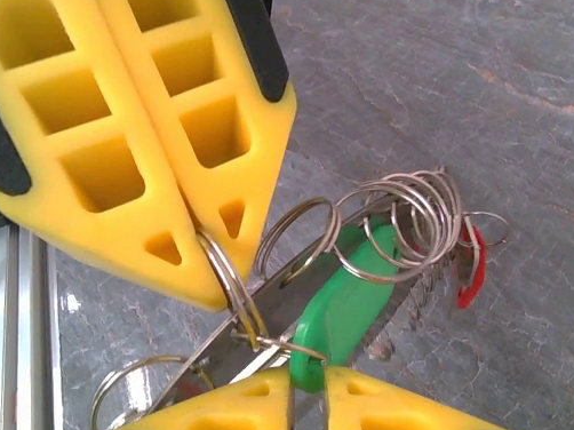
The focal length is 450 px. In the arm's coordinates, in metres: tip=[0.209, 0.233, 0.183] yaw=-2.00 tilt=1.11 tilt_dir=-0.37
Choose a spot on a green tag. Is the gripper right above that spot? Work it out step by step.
Green tag: pixel (336, 319)
Spot straight below the gripper: (311, 387)
Offset right in the picture: about 0.006 m
Offset up in the picture: about 0.016 m
Picture right, in the arm's axes = (cos(yaw), sin(yaw)) = (cos(-2.00), sin(-2.00)) = (-0.416, -0.909)
Picture up, in the arm's axes = (-sin(yaw), cos(yaw)) = (0.909, -0.416)
Move = offset right * picture right + offset up * picture up = 0.006 * (-0.416, -0.909) + 0.016 * (0.909, -0.416) = (0.012, -0.012) m
Goal = tip + move = (0.209, 0.233) + (0.012, -0.012) = (0.221, 0.221) m
Distance to move = sqrt(0.012^2 + (-0.012)^2) = 0.017 m
Lined up (within 0.02 m)? 0.017 < 0.02, so yes
